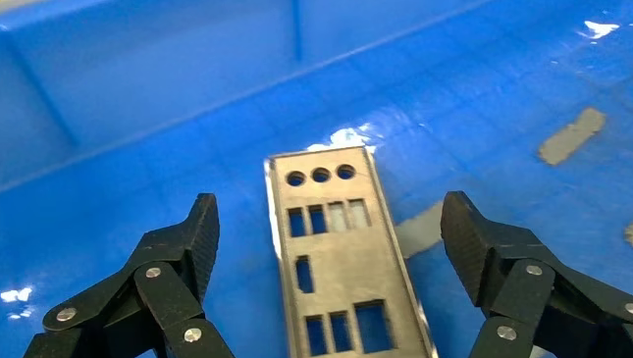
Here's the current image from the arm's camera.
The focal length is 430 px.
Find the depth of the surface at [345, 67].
The surface at [345, 67] lies at roughly 25 cm from the camera.
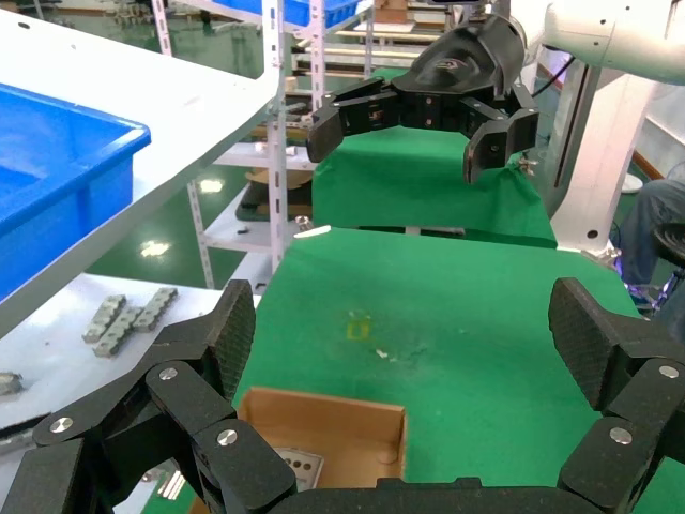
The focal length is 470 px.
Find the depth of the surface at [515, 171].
The surface at [515, 171] lies at roughly 129 cm from the camera.
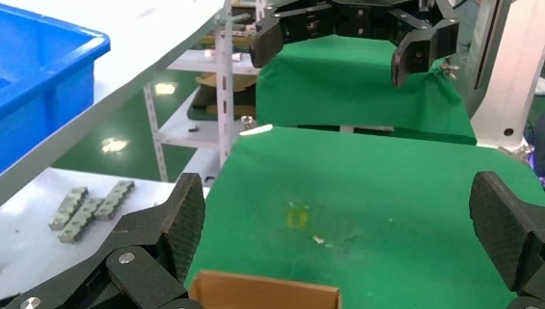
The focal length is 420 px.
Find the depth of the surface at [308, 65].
The surface at [308, 65] lies at roughly 132 cm from the camera.
